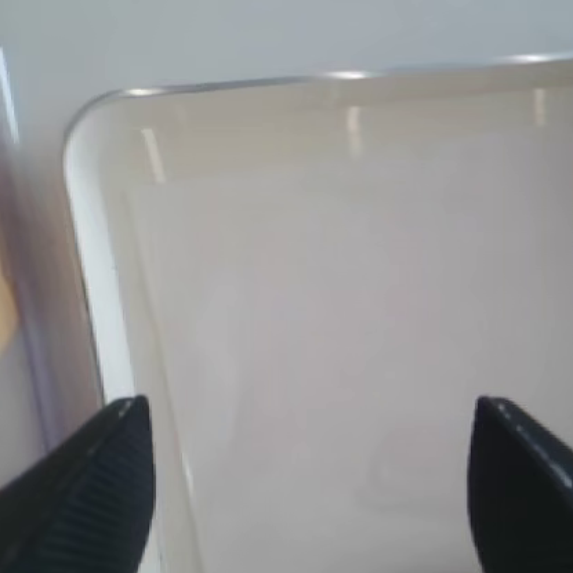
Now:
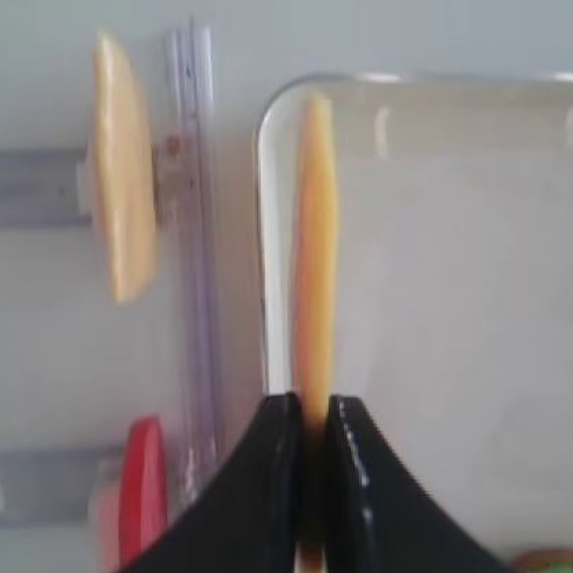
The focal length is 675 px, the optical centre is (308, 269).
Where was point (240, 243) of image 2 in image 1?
[73, 282]
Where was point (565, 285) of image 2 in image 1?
[435, 293]
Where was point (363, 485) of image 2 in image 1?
on the gripper
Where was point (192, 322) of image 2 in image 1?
[30, 372]
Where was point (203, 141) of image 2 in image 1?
[18, 176]
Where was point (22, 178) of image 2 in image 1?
out of view
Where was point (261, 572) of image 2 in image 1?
on the gripper
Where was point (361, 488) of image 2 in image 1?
on the gripper
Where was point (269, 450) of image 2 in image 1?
on the gripper
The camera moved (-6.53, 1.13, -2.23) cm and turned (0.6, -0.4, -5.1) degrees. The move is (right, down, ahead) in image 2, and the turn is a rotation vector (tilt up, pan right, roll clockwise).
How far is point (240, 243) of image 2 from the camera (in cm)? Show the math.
Same point in image 1: (73, 282)
Lens distortion: small
Corrected for the turn = (73, 282) rotated by (-0.6, 0.4, 5.1) degrees = (78, 268)
Shift in x = 78 − 240 = -162 px
Pixels from centre = 78 − 308 = -230 px
Depth = (focal length × move right − pixels from centre × move ahead) ÷ shift = (675 × (-6.53) − (-230) × (-2.23)) ÷ (-162) = (-4407.75 − 512.9) ÷ (-162) = -4920.65 ÷ (-162) = 30.4 cm
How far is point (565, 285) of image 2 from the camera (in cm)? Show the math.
Same point in image 1: (435, 293)
Lens distortion: small
Corrected for the turn = (435, 293) rotated by (-0.6, 0.4, 5.1) degrees = (437, 312)
Shift in x = 437 − 565 = -128 px
Pixels from centre = 437 − 308 = 129 px
Depth = (focal length × move right − pixels from centre × move ahead) ÷ shift = (675 × (-6.53) − 129 × (-2.23)) ÷ (-128) = (-4407.75 − (-287.67)) ÷ (-128) = -4120.08 ÷ (-128) = 32.2 cm
